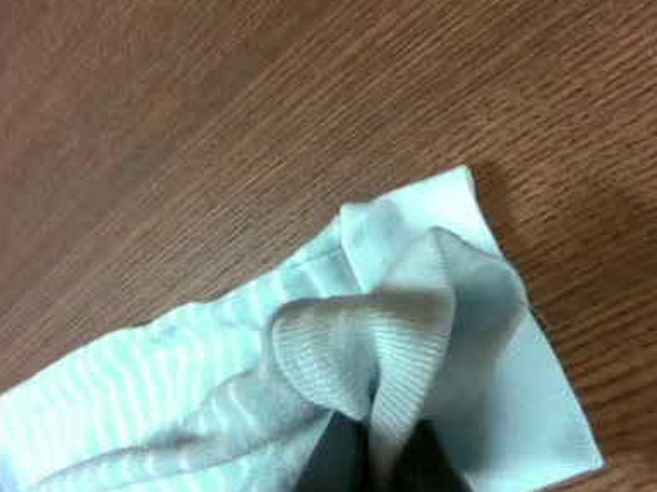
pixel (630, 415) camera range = 4 in
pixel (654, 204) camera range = 4 in
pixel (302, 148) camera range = 6 in
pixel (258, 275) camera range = 6 in
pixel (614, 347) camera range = 4 in
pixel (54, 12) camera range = 9 in
